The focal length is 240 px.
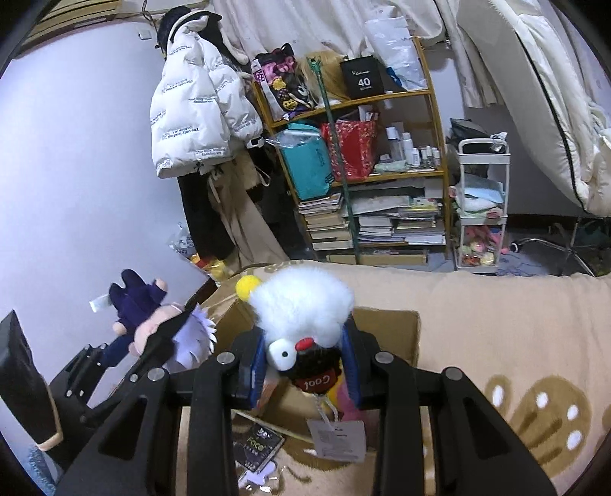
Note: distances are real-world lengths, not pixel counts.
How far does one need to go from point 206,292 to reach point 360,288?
113.0 cm

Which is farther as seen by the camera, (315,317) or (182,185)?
(182,185)

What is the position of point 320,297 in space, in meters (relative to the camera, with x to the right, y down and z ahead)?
(0.006, 0.018, 0.094)

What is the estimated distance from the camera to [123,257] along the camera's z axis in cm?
89.6

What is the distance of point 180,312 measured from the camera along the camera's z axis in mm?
185

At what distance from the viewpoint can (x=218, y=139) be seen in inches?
28.13

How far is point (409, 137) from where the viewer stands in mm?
841

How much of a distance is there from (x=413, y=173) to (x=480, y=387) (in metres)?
0.82

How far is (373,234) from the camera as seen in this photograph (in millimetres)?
1051

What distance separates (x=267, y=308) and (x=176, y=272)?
1260mm

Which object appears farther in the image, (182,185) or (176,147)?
(182,185)

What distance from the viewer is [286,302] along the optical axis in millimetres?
96

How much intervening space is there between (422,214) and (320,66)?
0.75 metres

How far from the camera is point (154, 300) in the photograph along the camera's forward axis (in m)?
0.17

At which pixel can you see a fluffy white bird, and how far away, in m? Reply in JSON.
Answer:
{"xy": [306, 309], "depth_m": 0.093}

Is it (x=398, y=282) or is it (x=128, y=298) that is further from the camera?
(x=398, y=282)

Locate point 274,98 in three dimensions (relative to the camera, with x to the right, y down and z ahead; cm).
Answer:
(-12.1, -62.9, 80.5)

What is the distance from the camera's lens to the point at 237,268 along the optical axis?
1193mm
